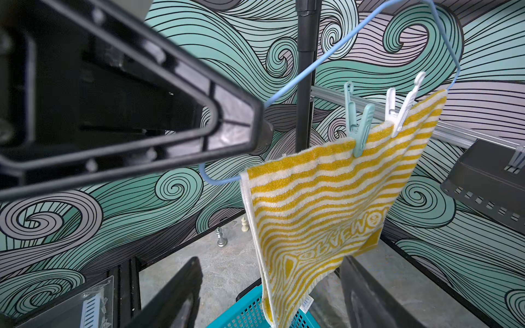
Query: From the fingertips, how far forward (along the gripper axis) is the yellow striped towel at [326, 204], in centimeters? Reply in plain English.
Result: Roughly 11.0 centimetres.
Query: Shift the hand to face the mint-teal clothespin at [366, 123]: how much over and up or down, in centimeters? Reply in plain English.
Result: The offset is 10.6 centimetres right and 3.3 centimetres up.
Query: What is the remaining forward travel for the fingers to reach the mint-teal clothespin at [366, 123], in centimeters? Reply in plain English.
Result: The mint-teal clothespin at [366, 123] is 13.5 centimetres ahead.
Query: how far is the white clothespin at [404, 110] in front of gripper along the direction its pointing
Report lengths in centimeters. Reply in plain English.
Result: The white clothespin at [404, 110]: 17.1 centimetres.
Query: How far up or down in the gripper frame must the TCP shift to be aligned with the white clothespin at [404, 110], in centimeters? Reply in plain English.
Result: It's 4.0 centimetres up.
Query: What lateral correction lines the TCP up with the yellow striped towel at [326, 204], in centimeters? Reply in plain English.
Result: Best guess: 6.8 centimetres right.
